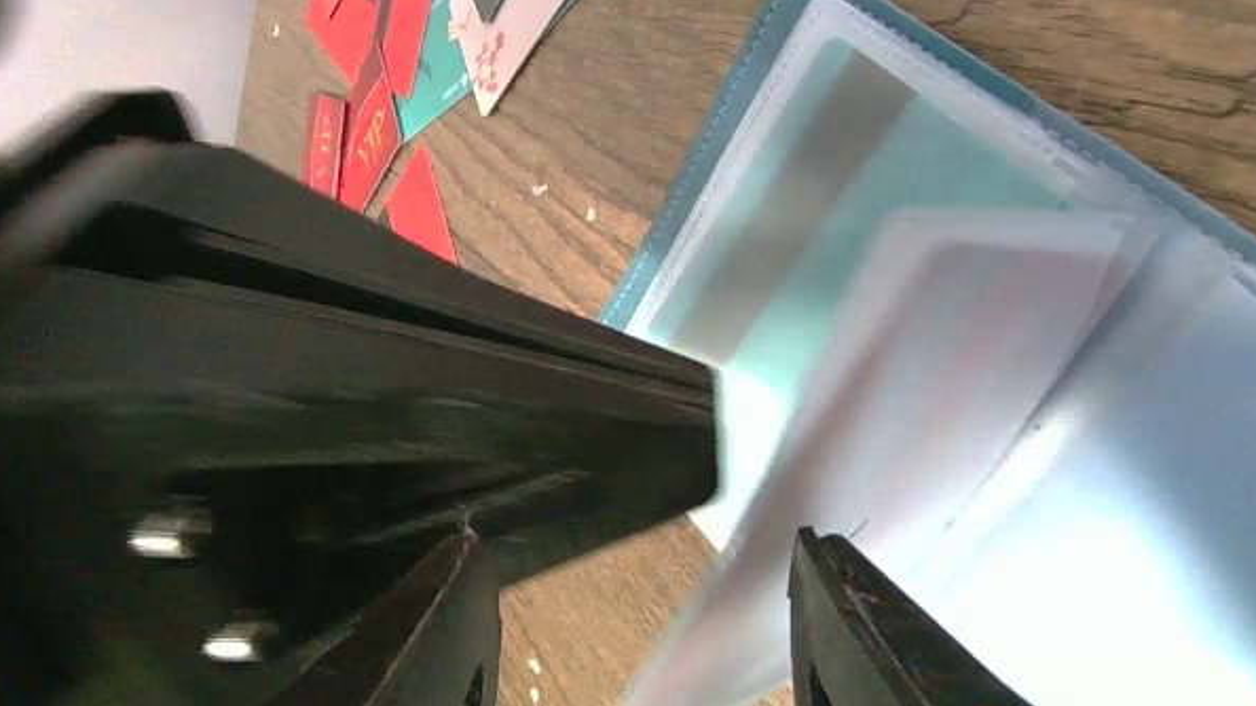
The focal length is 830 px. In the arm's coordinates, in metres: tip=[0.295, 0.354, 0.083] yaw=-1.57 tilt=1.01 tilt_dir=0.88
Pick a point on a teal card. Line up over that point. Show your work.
Teal card: pixel (445, 83)
Spot straight below the gripper: (747, 563)
Offset right in the image ≈ -0.182 m
Offset up in the image ≈ 0.129 m
Image right, in the arm's axes = (cos(yaw), sin(yaw)) = (cos(-1.57), sin(-1.57)) = (0.001, -1.000)
Image up, in the arm's axes = (-sin(yaw), cos(yaw)) = (1.000, 0.001)
Move = offset right * image right + offset up * image up = -0.182 * (0.001, -1.000) + 0.129 * (1.000, 0.001) = (0.129, 0.182) m
Target = tip + move = (0.295, 0.354) + (0.129, 0.182) = (0.424, 0.536) m
Length of the move = sqrt(0.129^2 + 0.182^2) = 0.223 m
Lined up before the move (within 0.02 m)? 0.223 >= 0.02, so no
